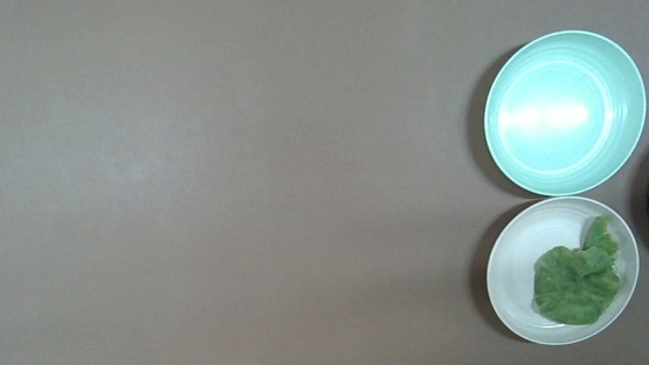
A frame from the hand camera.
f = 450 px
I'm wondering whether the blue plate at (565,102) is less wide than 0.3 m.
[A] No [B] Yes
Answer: B
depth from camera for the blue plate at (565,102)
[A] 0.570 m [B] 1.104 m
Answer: A
